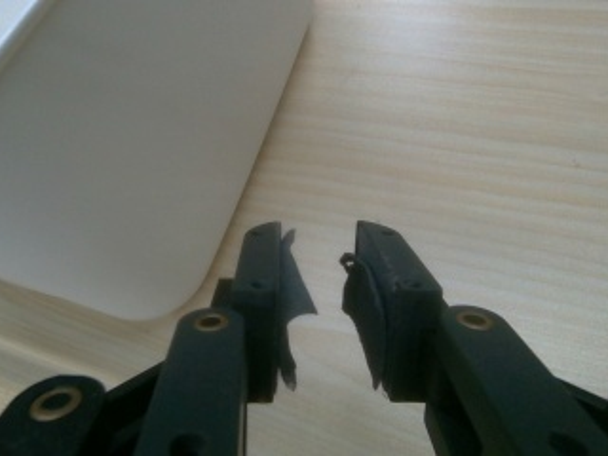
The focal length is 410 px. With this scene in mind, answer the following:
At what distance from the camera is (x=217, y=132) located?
0.171 meters

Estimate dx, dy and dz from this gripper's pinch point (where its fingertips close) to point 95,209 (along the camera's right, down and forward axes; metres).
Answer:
(-0.065, -0.012, 0.008)

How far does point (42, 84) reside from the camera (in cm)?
9.1

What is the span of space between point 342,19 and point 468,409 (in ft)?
0.887

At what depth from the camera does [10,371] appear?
0.204 meters

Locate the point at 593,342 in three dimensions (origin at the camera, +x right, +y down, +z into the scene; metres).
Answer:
(0.120, 0.048, 0.178)

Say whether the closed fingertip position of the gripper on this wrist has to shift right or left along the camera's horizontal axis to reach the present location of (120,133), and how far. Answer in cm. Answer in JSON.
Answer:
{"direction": "left", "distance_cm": 5.7}

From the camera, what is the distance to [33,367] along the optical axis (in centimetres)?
20.4

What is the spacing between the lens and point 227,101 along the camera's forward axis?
173mm

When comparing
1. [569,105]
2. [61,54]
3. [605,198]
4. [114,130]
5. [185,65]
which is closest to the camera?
[61,54]

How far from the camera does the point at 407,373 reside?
7.7cm

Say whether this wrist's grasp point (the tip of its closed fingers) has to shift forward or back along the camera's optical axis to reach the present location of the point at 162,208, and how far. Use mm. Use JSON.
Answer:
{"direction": "forward", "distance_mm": 37}

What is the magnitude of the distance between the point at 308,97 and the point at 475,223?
0.120m

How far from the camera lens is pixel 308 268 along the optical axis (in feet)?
0.679

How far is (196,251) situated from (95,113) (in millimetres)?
87

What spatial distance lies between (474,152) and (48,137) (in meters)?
0.197

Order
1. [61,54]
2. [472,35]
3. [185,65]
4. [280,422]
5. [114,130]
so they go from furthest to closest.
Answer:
[472,35], [280,422], [185,65], [114,130], [61,54]

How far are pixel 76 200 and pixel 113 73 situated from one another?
3.7 centimetres

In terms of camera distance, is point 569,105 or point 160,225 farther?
point 569,105

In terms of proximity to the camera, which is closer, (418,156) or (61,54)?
(61,54)

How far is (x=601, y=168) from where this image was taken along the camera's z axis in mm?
209

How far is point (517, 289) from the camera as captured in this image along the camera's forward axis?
0.190 m

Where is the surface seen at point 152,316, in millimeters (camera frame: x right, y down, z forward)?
(-68, 40, 182)

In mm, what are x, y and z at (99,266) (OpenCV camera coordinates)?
(-70, 13, 137)

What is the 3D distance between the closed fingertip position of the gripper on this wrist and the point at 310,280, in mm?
94

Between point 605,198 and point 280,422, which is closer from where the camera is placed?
point 280,422

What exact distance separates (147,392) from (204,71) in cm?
12.1
